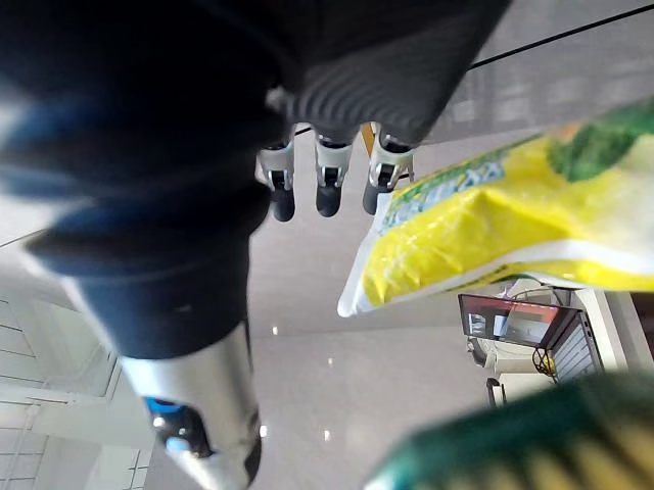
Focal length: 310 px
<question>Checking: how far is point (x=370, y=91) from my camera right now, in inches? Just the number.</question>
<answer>2.3</answer>
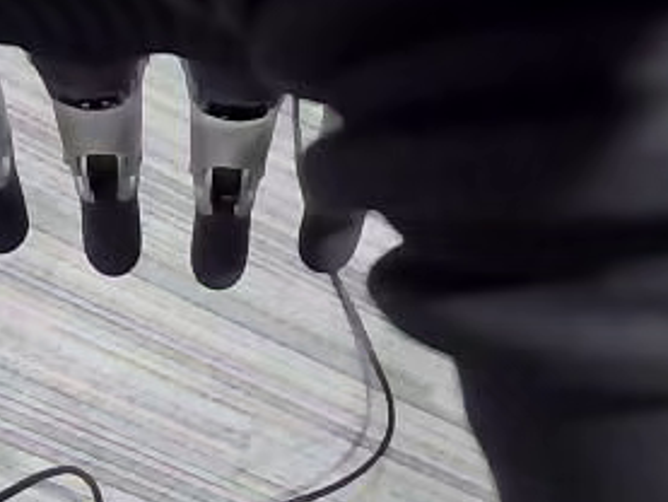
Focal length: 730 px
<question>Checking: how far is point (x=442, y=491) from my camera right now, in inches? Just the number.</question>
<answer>24.6</answer>
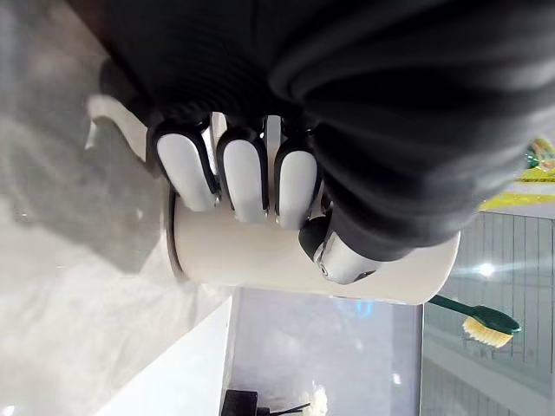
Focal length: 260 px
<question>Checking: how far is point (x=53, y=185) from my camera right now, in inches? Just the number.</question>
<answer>3.0</answer>
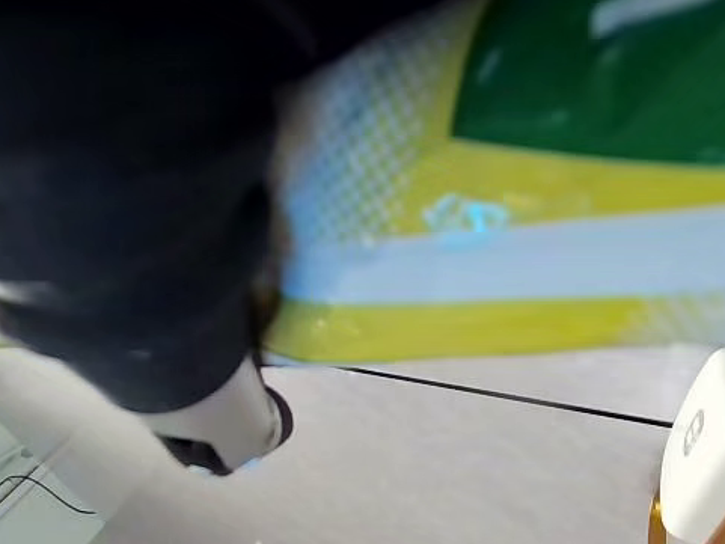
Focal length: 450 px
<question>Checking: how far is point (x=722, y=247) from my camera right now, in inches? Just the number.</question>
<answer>2.8</answer>
